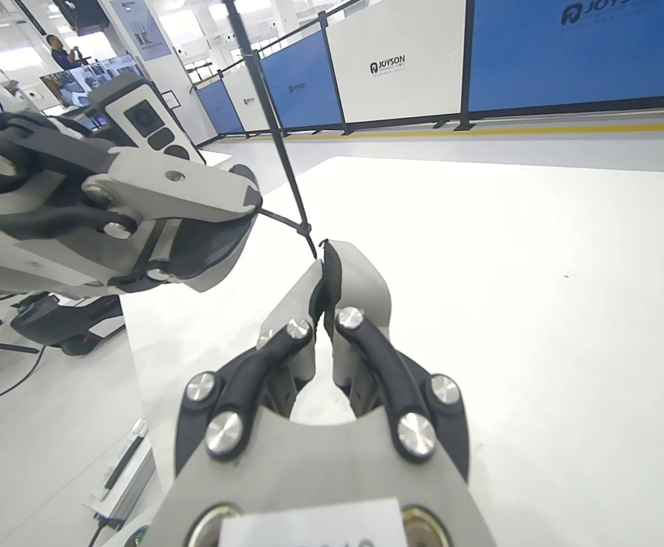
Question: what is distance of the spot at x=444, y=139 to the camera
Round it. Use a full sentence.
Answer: Relative to the camera, the spot at x=444, y=139 sits at a depth of 200cm.

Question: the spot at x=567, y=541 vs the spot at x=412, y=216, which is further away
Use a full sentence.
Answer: Ranking the spot at x=567, y=541 and the spot at x=412, y=216 by depth, the farther comes out as the spot at x=412, y=216.

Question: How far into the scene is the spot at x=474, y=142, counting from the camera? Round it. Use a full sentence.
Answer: The distance between the lens and the spot at x=474, y=142 is 182cm.

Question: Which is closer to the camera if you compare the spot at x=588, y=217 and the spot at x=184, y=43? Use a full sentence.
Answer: From the camera's viewpoint, the closer of the spot at x=588, y=217 and the spot at x=184, y=43 is the spot at x=588, y=217.

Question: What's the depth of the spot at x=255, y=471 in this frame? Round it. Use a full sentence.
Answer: The distance from the camera to the spot at x=255, y=471 is 6cm.

